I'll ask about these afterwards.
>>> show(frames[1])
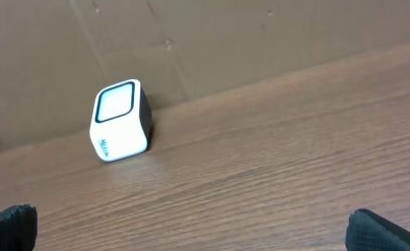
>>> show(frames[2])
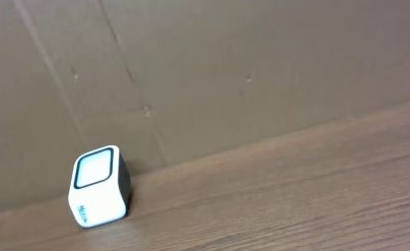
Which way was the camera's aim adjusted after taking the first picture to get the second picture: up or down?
up
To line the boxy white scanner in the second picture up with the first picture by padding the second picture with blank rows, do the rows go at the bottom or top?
bottom
